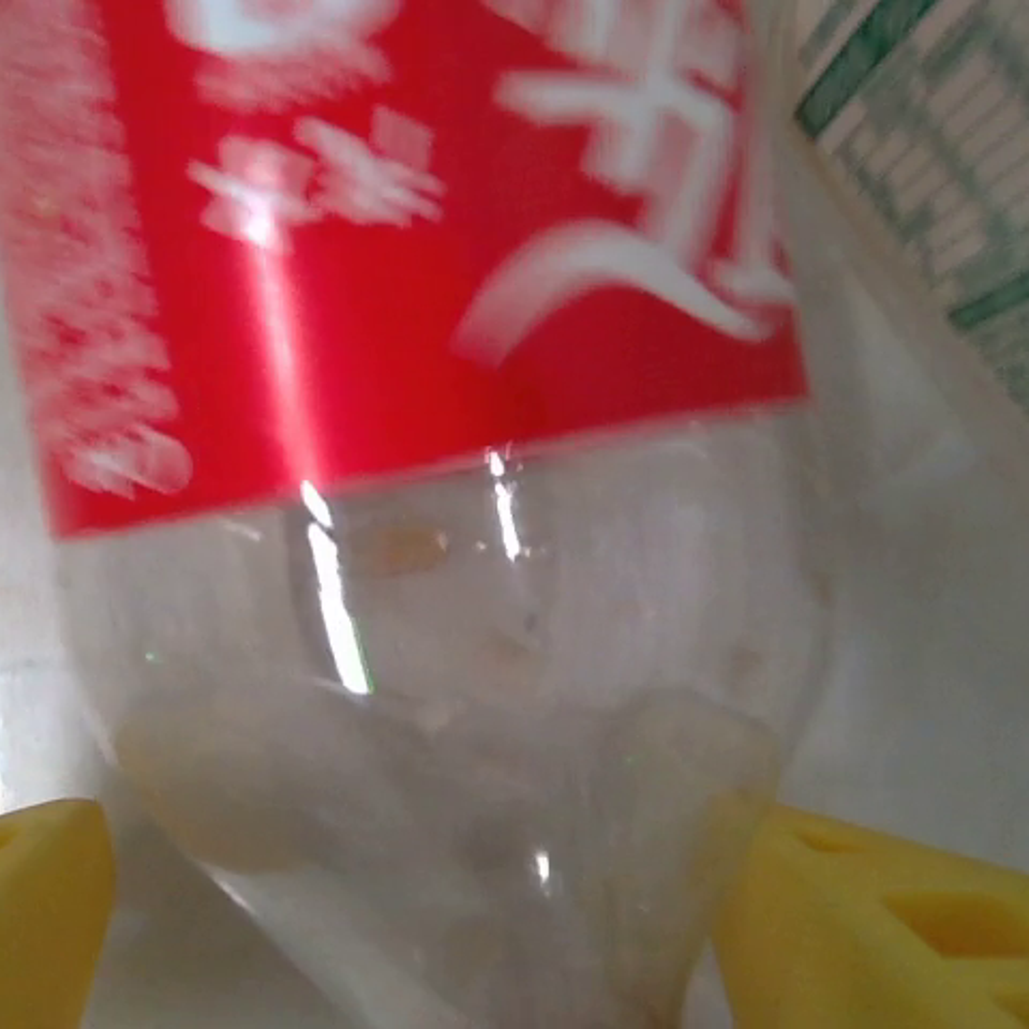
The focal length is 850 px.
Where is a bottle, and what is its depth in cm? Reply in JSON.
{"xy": [429, 734], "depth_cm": 10.3}
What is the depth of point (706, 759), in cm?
10.4
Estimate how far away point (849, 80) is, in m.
0.086
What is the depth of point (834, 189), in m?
0.098
